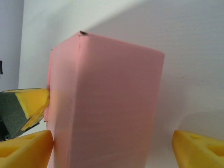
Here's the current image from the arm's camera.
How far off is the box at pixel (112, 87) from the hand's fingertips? Around 1.8 inches, I'd say.
